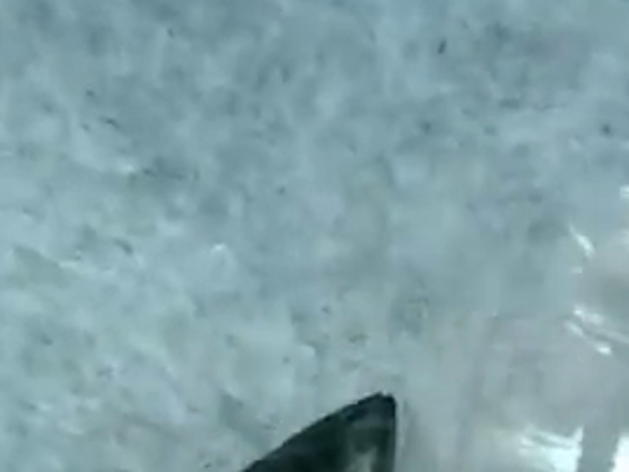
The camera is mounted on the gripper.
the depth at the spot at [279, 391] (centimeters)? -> 14.5 centimeters.
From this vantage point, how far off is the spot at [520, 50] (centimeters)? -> 11.3 centimeters.
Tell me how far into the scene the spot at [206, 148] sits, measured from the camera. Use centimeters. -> 12.9 centimeters.
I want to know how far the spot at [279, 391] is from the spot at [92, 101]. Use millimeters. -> 45 millimeters.
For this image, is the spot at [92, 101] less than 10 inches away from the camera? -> Yes.
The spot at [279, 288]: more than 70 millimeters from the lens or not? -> Yes.
